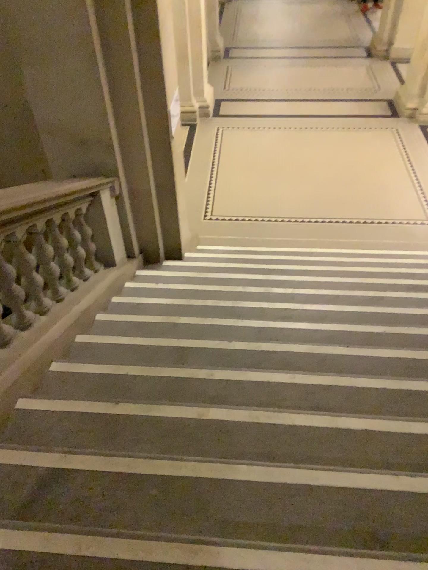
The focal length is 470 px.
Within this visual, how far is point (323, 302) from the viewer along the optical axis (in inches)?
135

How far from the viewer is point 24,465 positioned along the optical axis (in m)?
1.69

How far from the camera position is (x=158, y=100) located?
3.51 metres

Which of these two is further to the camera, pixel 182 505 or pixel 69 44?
pixel 69 44

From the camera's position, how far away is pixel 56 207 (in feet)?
9.03

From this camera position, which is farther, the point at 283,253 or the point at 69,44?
the point at 283,253

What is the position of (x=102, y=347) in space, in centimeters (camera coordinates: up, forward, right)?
(-39, 268, -63)

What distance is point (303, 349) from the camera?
8.81 feet

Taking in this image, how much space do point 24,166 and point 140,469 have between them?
2.83 m

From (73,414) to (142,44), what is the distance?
2470mm

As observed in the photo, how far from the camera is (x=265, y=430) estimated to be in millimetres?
1937

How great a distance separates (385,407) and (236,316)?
4.23ft

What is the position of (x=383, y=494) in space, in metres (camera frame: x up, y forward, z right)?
(-0.72, 1.58, 0.57)

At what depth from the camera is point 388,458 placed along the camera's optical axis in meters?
1.77

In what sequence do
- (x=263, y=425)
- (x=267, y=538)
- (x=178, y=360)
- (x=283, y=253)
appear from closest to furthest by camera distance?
1. (x=267, y=538)
2. (x=263, y=425)
3. (x=178, y=360)
4. (x=283, y=253)

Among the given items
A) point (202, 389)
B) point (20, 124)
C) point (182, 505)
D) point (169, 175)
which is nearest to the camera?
point (182, 505)

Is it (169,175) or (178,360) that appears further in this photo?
(169,175)

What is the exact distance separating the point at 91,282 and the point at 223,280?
1127 millimetres

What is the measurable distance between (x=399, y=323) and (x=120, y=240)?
2220 millimetres

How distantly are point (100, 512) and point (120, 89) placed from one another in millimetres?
2769

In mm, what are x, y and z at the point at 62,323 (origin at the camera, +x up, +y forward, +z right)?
(-247, 2652, -848)

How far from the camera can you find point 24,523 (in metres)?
1.43

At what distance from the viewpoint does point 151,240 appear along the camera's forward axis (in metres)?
4.27
